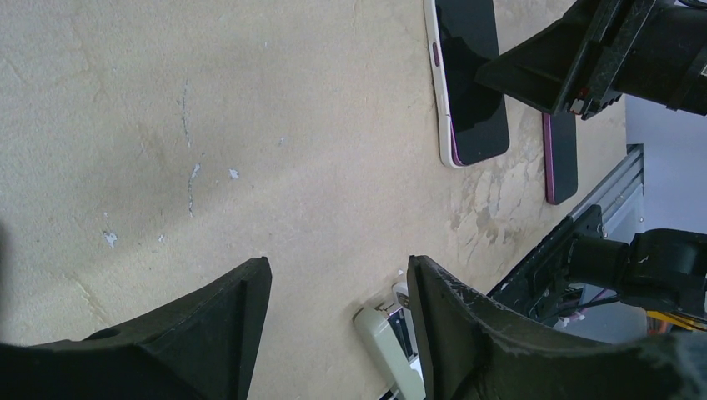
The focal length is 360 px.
> How far back from the lens is the surface at x=677, y=60?
22 centimetres
> Would you say the surface at x=455, y=262 lies more than 20 centimetres from where the camera is?
yes
> Which object has the greater depth, the surface at x=678, y=70 or the surface at x=604, y=144?
the surface at x=604, y=144
> How far into the scene is the surface at x=374, y=307, counting from the camera?
30 centimetres
> How far into the scene is the surface at x=107, y=172, counting from the camera?
18 centimetres
> Checking: how far is the surface at x=106, y=64 from my camera right now?
17 centimetres
